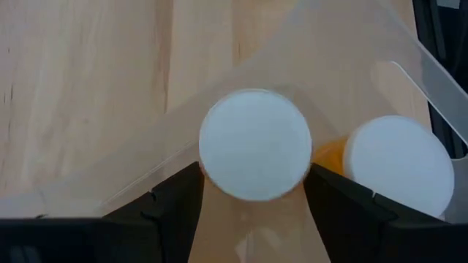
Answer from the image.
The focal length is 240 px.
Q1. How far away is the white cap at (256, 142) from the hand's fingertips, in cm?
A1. 3.1

